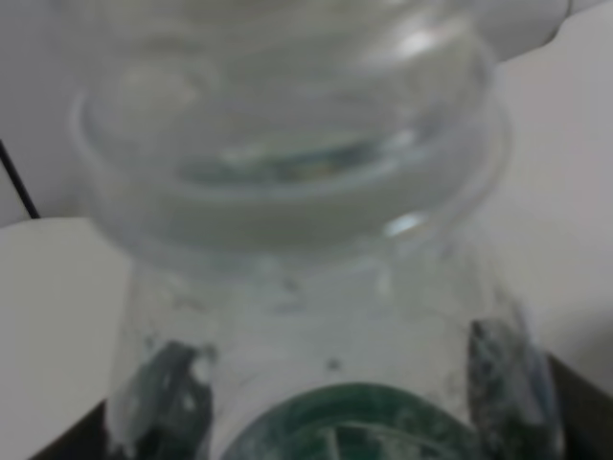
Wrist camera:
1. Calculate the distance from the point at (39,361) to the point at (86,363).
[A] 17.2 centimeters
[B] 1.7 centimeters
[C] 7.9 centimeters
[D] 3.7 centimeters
B
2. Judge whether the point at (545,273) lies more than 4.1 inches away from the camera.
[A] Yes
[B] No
A
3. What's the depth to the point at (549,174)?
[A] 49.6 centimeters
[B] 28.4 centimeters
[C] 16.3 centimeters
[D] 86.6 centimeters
B
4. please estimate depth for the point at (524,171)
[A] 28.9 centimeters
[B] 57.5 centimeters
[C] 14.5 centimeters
A
